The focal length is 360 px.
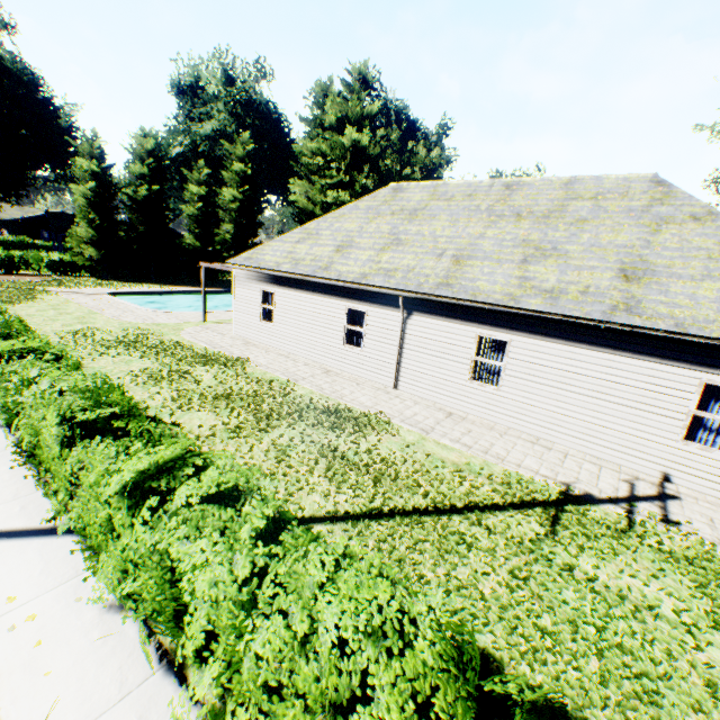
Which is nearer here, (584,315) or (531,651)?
(531,651)

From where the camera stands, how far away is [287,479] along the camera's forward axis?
6.91 meters

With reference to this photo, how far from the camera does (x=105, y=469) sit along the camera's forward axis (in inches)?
167

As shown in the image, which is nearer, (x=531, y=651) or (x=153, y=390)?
(x=531, y=651)

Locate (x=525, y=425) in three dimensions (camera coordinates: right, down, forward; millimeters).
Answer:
(4692, 1861, 10180)

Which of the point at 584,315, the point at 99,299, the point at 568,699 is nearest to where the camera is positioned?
the point at 568,699

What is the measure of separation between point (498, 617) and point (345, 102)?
162ft

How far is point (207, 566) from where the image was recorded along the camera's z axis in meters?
2.99

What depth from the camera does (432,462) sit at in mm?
8109

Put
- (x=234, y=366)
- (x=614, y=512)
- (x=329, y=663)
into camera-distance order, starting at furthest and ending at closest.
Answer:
1. (x=234, y=366)
2. (x=614, y=512)
3. (x=329, y=663)

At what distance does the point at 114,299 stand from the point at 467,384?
2381 cm

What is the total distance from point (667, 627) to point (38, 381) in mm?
10029

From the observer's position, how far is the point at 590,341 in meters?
8.94

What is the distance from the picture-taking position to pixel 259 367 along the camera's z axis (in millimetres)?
13414

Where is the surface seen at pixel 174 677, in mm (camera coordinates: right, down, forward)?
(-1823, 3131, 3547)

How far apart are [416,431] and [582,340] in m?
4.75

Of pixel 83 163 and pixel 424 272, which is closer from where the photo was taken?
pixel 424 272

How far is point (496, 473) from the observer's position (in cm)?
802

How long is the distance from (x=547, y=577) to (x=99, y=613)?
19.1ft

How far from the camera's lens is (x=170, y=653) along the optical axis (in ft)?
12.3

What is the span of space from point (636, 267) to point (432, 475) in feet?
24.7

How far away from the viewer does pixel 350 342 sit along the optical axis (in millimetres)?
14008

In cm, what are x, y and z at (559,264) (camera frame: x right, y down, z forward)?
(563, -268, 1015)
